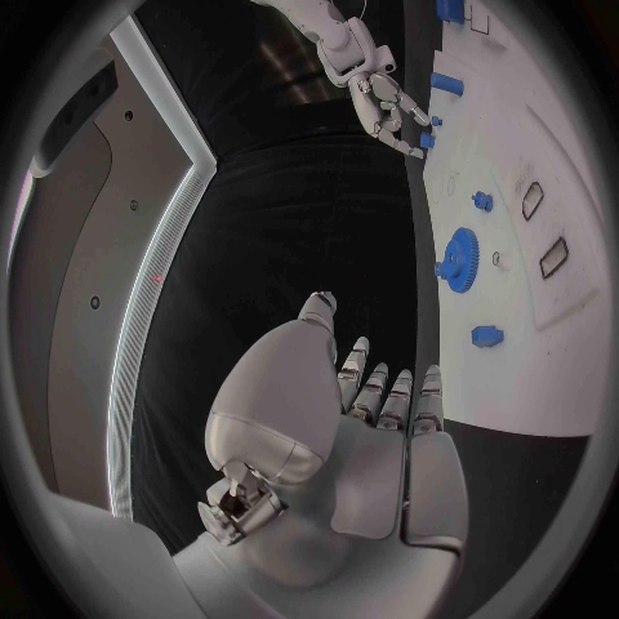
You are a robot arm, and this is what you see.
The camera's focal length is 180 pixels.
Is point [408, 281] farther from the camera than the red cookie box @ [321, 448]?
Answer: No red cookie box visible.
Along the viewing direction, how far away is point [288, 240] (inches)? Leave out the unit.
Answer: 28.0
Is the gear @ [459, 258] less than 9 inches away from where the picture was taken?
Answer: Yes.
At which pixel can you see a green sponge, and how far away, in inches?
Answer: Can't see any green sponge.
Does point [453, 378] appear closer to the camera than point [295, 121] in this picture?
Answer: Yes.
